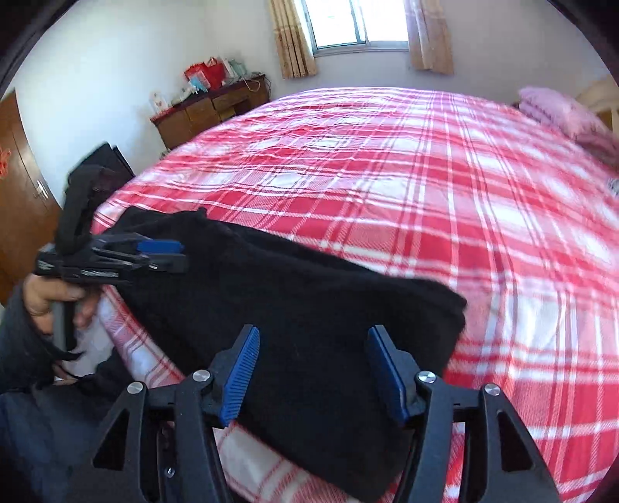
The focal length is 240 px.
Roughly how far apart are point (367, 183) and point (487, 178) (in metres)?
0.20

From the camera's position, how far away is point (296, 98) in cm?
103.7

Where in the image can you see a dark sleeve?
[15,348]

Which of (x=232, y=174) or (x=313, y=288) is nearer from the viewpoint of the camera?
(x=313, y=288)

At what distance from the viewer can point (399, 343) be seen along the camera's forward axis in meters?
0.14

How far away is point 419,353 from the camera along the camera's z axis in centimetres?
13.3

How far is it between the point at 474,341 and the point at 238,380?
0.15 m

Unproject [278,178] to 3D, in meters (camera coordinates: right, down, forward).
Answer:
(-0.053, -0.140, 0.361)

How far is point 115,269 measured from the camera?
0.15 metres

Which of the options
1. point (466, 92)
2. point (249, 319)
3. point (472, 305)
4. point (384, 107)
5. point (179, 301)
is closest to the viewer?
point (472, 305)

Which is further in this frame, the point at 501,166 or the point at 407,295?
the point at 501,166

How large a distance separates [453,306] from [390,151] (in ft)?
1.04

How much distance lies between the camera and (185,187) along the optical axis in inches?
17.15

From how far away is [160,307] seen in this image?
227 millimetres

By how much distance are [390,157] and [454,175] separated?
0.365 ft

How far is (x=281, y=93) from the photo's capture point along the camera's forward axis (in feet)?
6.87

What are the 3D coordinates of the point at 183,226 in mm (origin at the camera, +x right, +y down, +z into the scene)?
(-178, -56, 293)

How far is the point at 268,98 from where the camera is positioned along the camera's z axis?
212.6 centimetres
